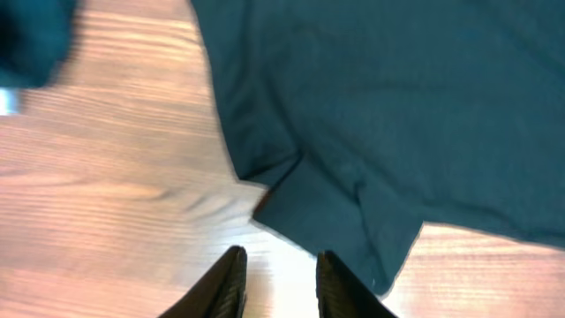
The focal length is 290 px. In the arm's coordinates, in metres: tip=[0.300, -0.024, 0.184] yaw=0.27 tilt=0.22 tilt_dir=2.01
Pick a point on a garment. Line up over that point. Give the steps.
Garment: pixel (391, 97)
Where the gripper would land: (290, 147)
Offset right in the image ≈ 0.091 m
Offset up in the image ≈ 0.049 m
Image right, in the arm's axes = (cos(yaw), sin(yaw)) = (cos(0.27), sin(0.27)) = (0.964, 0.267)
Image up, in the arm's axes = (-sin(yaw), cos(yaw)) = (-0.267, 0.964)
Move = offset right × image right + offset up × image up = 0.091 × (0.964, 0.267) + 0.049 × (-0.267, 0.964) = (0.075, 0.072) m
Goal = tip + move = (0.300, -0.024) + (0.075, 0.072) = (0.375, 0.048) m
Length of the move = √(0.075² + 0.072²) = 0.104 m
Lined up before moving (within 0.02 m)? 0.104 ≥ 0.02, so no
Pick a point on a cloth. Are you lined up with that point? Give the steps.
Cloth: pixel (36, 20)
Where the gripper would land: (290, 147)
Offset right in the image ≈ -0.207 m
Offset up in the image ≈ 0.108 m
Image right, in the arm's axes = (cos(yaw), sin(yaw)) = (cos(0.27), sin(0.27)) = (0.964, 0.267)
Image up, in the arm's axes = (-sin(yaw), cos(yaw)) = (-0.267, 0.964)
Move = offset right × image right + offset up × image up = -0.207 × (0.964, 0.267) + 0.108 × (-0.267, 0.964) = (-0.228, 0.049) m
Goal = tip + move = (0.300, -0.024) + (-0.228, 0.049) = (0.072, 0.025) m
Length of the move = √((-0.228)² + 0.049²) = 0.233 m
Lined up (within 0.02 m)? 0.233 ≥ 0.02, so no
